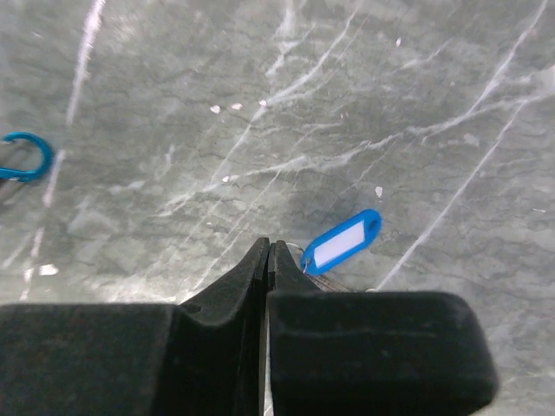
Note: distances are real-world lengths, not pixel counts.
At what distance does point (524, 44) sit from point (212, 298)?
0.638 ft

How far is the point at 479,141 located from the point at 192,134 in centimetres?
14.7

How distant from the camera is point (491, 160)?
0.176 meters

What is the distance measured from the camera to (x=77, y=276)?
0.584 feet

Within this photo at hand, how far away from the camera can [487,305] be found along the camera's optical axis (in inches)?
7.22

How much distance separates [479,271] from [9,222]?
24.8 cm

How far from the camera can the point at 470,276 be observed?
182 mm

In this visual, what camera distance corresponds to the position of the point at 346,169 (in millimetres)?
175

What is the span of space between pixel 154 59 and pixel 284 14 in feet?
0.223

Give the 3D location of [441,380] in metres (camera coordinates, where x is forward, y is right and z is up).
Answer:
(0.033, 0.015, -0.017)

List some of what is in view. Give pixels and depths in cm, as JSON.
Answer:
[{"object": "blue key tag", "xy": [344, 241], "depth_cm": 17.2}]

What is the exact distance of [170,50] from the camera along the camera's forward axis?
168mm

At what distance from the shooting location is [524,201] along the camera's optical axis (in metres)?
0.178

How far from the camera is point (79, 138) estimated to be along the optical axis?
171mm

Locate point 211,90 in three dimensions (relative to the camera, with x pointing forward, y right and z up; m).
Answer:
(0.170, -0.036, 0.058)
